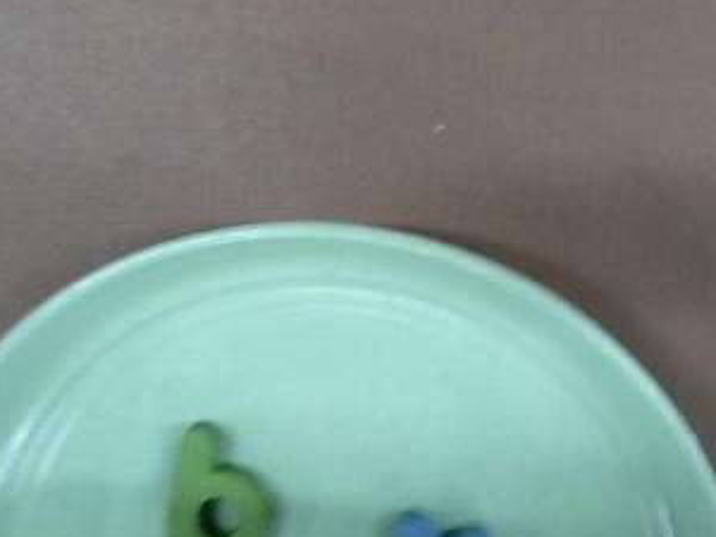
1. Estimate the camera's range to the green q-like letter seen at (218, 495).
Approx. 8.8 inches
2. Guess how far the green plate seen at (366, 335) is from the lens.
Approx. 8.7 inches
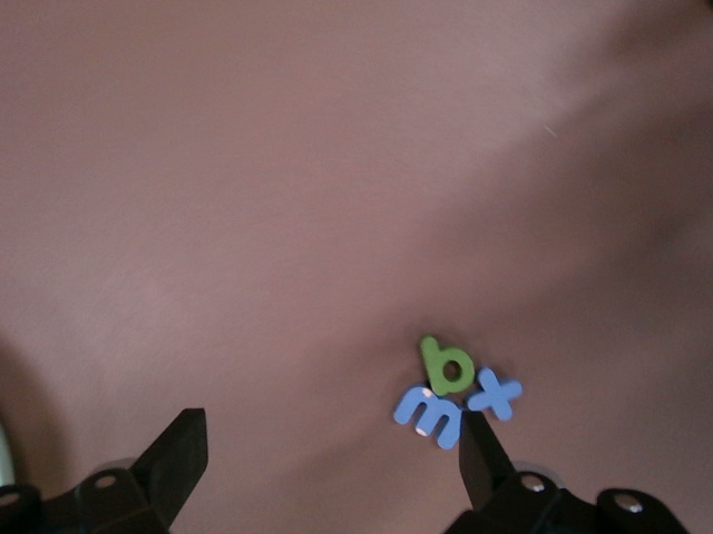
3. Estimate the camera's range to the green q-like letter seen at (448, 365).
Approx. 9.2 inches
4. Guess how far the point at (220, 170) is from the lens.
Approx. 9.2 inches
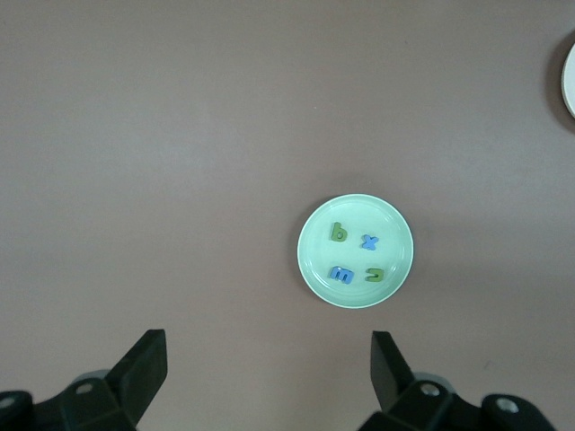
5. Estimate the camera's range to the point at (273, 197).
Approx. 24.2 inches
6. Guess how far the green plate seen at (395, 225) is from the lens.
Approx. 23.9 inches
